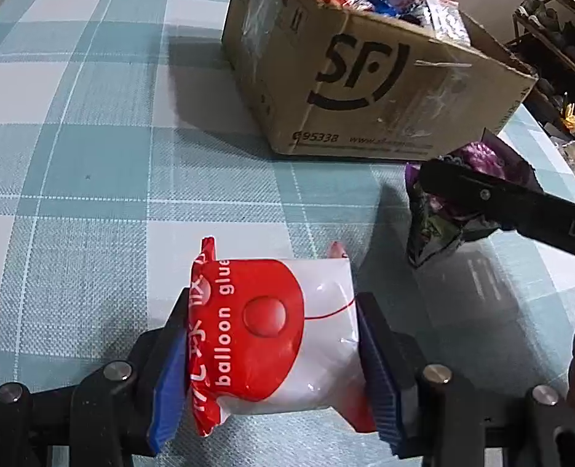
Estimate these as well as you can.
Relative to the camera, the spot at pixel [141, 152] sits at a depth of 23 centimetres.
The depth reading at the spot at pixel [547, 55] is 162 centimetres.
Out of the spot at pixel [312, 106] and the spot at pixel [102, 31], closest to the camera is the spot at pixel [312, 106].
